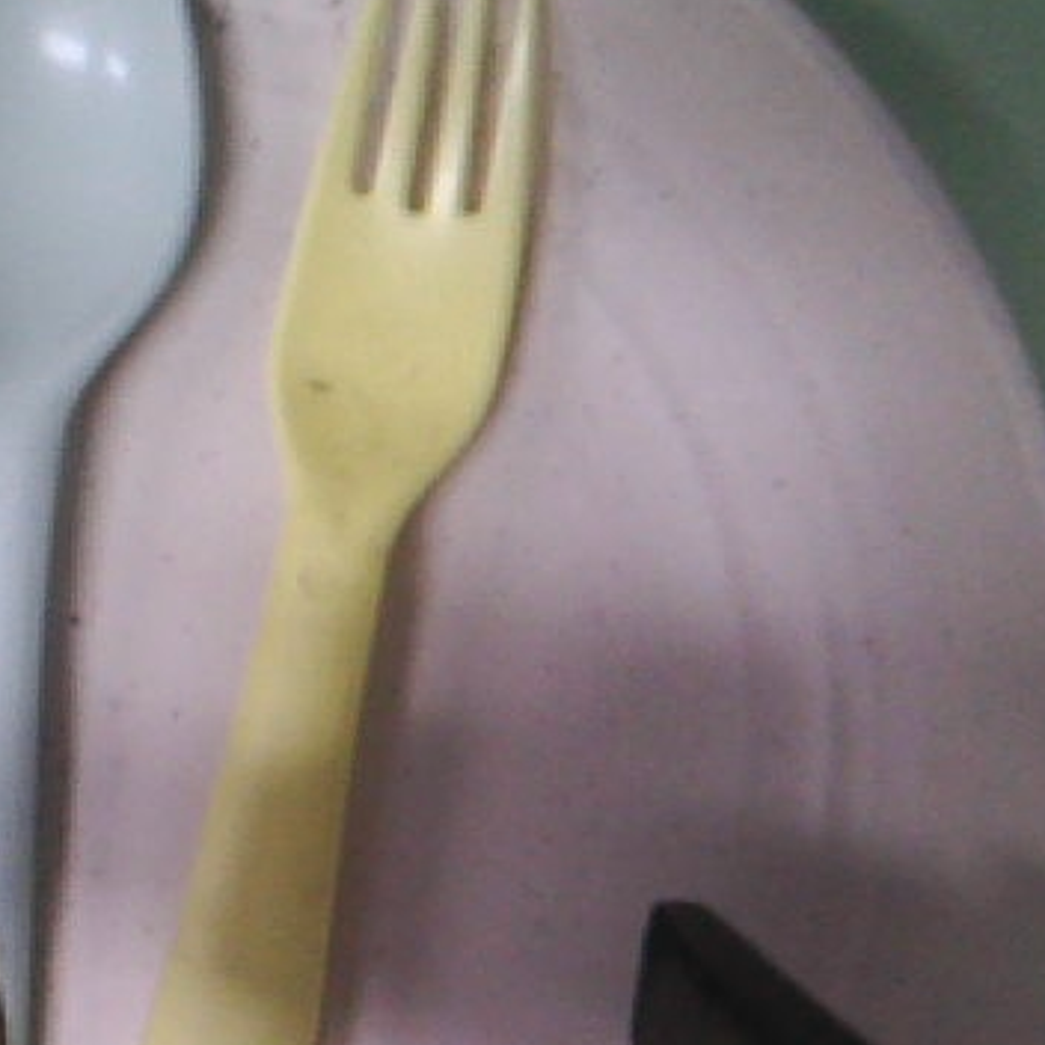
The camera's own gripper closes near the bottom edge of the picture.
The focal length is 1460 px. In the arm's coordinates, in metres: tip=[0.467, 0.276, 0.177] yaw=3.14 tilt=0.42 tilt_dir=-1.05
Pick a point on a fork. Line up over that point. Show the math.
Fork: pixel (322, 699)
Going straight down, the gripper lands at: (434, 925)
Error right in the image ≈ -0.010 m
Error up in the image ≈ 0.025 m
Image right, in the arm's axes = (cos(yaw), sin(yaw)) = (cos(3.14), sin(3.14)) = (-1.000, 0.002)
Image up, in the arm's axes = (-sin(yaw), cos(yaw)) = (-0.002, -1.000)
Move = error right × image right + error up × image up = -0.010 × (-1.000, 0.002) + 0.025 × (-0.002, -1.000) = (0.010, -0.025) m
Target = tip + move = (0.467, 0.276) + (0.010, -0.025) = (0.477, 0.251) m
Distance to move = √(0.010² + (-0.025)²) = 0.027 m
Lined up before the move (within 0.02 m)? 0.027 ≥ 0.02, so no
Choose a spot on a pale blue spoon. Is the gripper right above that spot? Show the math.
Pale blue spoon: pixel (31, 402)
Going straight down, the gripper lands at: (434, 925)
Error right in the image ≈ -0.040 m
Error up in the image ≈ 0.058 m
Image right, in the arm's axes = (cos(yaw), sin(yaw)) = (cos(3.14), sin(3.14)) = (-1.000, 0.002)
Image up, in the arm's axes = (-sin(yaw), cos(yaw)) = (-0.002, -1.000)
Move = error right × image right + error up × image up = -0.040 × (-1.000, 0.002) + 0.058 × (-0.002, -1.000) = (0.040, -0.058) m
Target = tip + move = (0.467, 0.276) + (0.040, -0.058) = (0.507, 0.218) m
Distance to move = √(0.040² + (-0.058)²) = 0.070 m
Lined up (within 0.02 m)? 0.070 ≥ 0.02, so no
